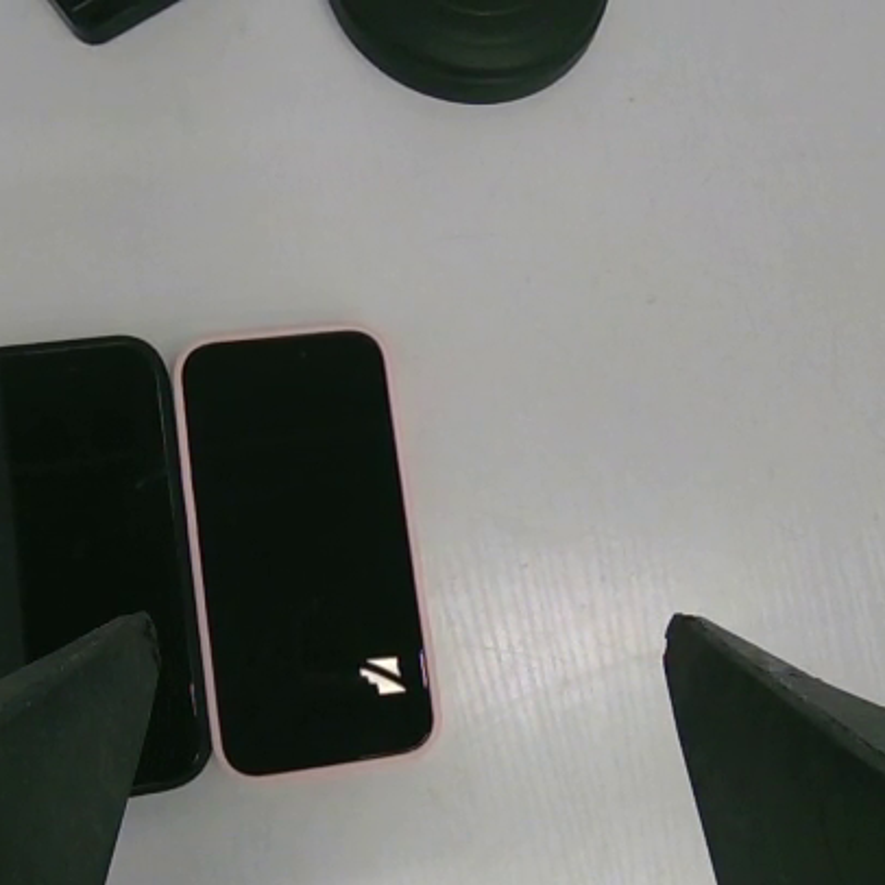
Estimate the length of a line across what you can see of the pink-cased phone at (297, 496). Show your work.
True size ~ 15.1 cm
Edges: (277, 330), (333, 775)
Size in pixels = sqrt((333 - 277)**2 + (775 - 330)**2) = 449 px
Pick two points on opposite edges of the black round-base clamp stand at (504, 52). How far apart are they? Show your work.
True size ~ 8.5 cm
Edges: (362, 52), (583, 52)
Size in pixels = 583 - 362 = 221 px
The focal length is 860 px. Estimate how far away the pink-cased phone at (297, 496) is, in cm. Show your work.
Depth = focal length * true size / size in pixels = 860 * 15.1 / 449 = 28.9 cm
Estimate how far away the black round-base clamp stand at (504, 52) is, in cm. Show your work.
Depth = focal length * true size / size in pixels = 860 * 8.5 / 221 = 33.1 cm
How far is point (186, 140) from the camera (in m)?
0.310
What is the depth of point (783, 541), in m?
0.320
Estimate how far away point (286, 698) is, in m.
0.279
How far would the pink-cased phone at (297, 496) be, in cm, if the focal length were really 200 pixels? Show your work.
Depth = focal length * true size / size in pixels = 200 * 15.1 / 449 = 6.7 cm
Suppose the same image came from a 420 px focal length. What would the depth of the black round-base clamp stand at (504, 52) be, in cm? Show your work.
Depth = focal length * true size / size in pixels = 420 * 8.5 / 221 = 16.2 cm
